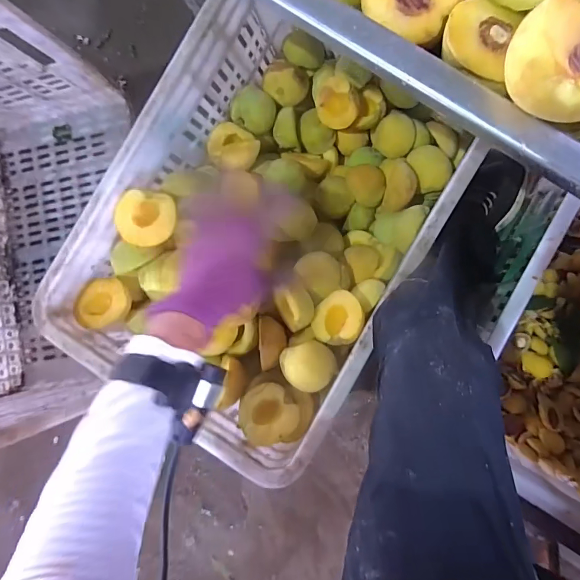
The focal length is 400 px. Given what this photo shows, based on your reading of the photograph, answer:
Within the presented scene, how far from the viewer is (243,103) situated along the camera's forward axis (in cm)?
53.8

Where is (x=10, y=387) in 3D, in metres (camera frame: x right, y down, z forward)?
(-0.477, 0.167, 0.788)

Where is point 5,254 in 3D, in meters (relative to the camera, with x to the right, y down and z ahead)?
(-0.510, -0.070, 0.811)

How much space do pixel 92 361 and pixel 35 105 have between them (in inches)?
21.84

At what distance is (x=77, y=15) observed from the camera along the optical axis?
2.01m

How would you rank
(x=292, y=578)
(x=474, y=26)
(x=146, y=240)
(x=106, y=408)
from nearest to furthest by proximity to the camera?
(x=474, y=26), (x=106, y=408), (x=146, y=240), (x=292, y=578)

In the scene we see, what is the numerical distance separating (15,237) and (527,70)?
903 millimetres

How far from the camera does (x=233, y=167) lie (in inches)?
20.33

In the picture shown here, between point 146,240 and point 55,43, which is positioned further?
point 55,43

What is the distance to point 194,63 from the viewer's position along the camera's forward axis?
0.47m

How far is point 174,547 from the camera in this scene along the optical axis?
0.75 meters

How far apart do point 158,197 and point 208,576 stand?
0.66 m

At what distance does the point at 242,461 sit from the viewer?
43.7 cm

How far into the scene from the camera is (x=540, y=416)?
44.9cm

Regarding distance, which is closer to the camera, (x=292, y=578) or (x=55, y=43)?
(x=55, y=43)

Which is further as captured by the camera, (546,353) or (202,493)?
(202,493)

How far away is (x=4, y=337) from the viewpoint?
2.595 ft

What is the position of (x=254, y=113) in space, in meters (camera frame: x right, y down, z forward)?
(-0.043, -0.241, 0.538)

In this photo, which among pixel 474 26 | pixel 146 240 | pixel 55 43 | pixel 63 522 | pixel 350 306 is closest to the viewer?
pixel 474 26

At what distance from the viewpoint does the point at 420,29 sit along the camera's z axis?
0.23 meters

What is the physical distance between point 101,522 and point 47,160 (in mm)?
735

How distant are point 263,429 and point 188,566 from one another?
468 millimetres

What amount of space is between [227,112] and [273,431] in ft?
1.40
